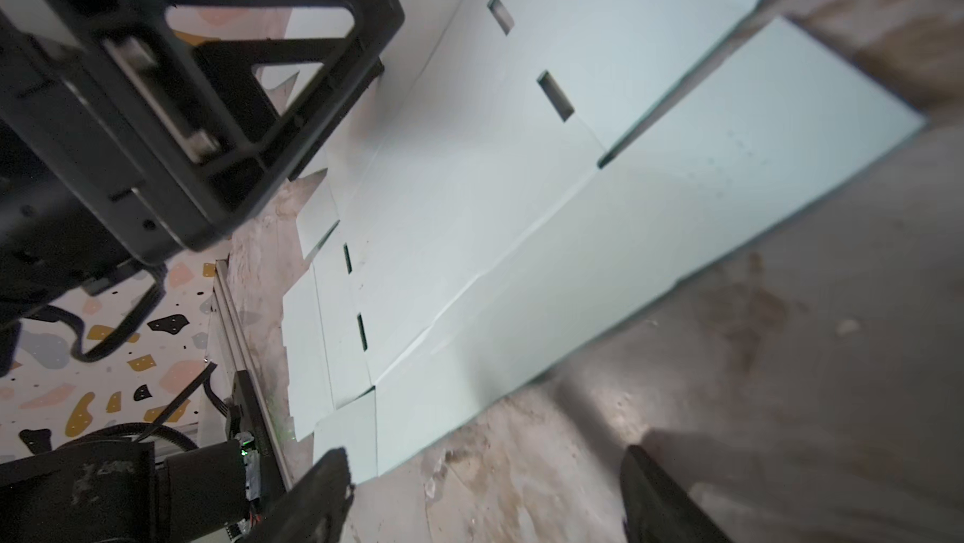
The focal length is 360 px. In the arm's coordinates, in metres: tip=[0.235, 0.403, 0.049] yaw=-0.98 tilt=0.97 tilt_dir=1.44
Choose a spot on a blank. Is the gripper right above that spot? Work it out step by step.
Blank: at (534, 222)
Where the gripper would land: (550, 436)
Gap right in the image ~ 0.000 m
Gap up in the image ~ 0.064 m
Image right, in the arm's axes = (cos(yaw), sin(yaw)) = (cos(-0.98), sin(-0.98)) = (0.557, -0.830)
Image up, in the arm's axes = (-sin(yaw), cos(yaw)) = (0.830, 0.557)
Move = gap right * image right + gap up * image up = 0.000 * (0.557, -0.830) + 0.064 * (0.830, 0.557) = (0.053, 0.036) m
New position = tip + move = (0.235, 0.403) + (0.053, 0.036) = (0.288, 0.439) m
Distance to move = sqrt(0.053**2 + 0.036**2) = 0.064 m
Lined up (within 0.02 m)? 0.064 >= 0.02, so no
